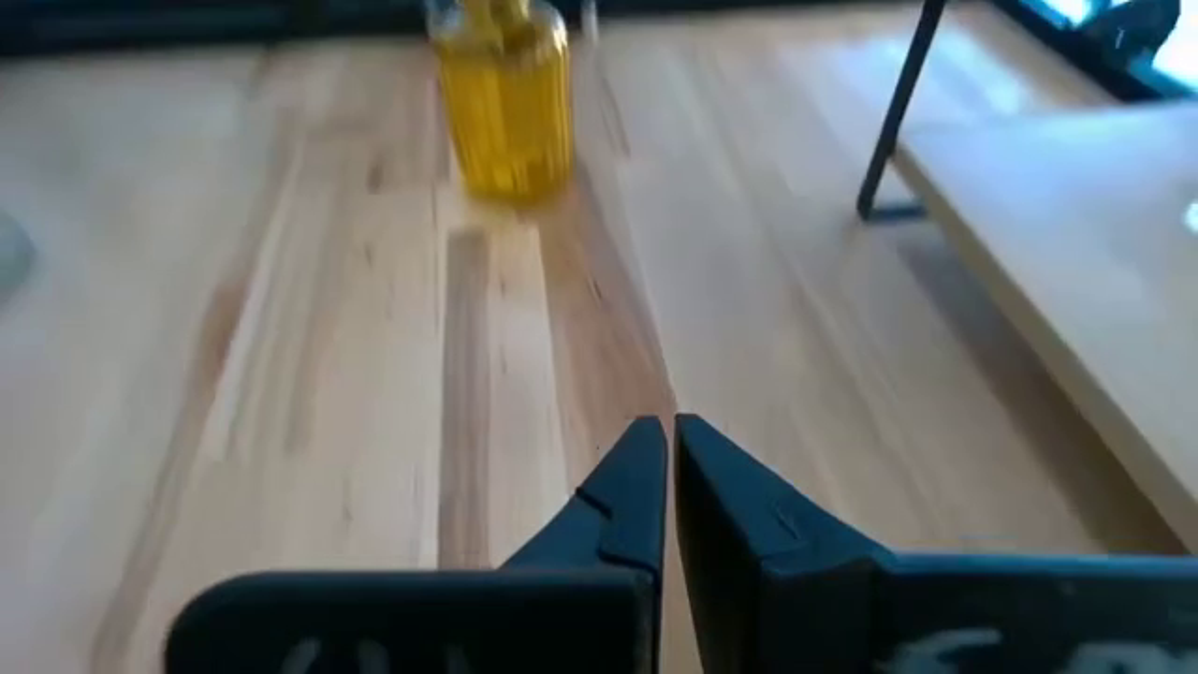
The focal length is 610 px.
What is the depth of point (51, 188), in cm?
32.0
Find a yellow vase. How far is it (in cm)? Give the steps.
Position in the image: (502, 103)
Edge pixels: (444, 107), (569, 102)
Span in pixels = √((569 - 444)² + (107 - 102)²) = 125 px
True span ≈ 5.9 cm
Depth = focal length × true span / span in pixels = 610 × 5.9 / 125 = 28.8 cm
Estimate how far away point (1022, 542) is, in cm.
19.8
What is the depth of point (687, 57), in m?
0.414
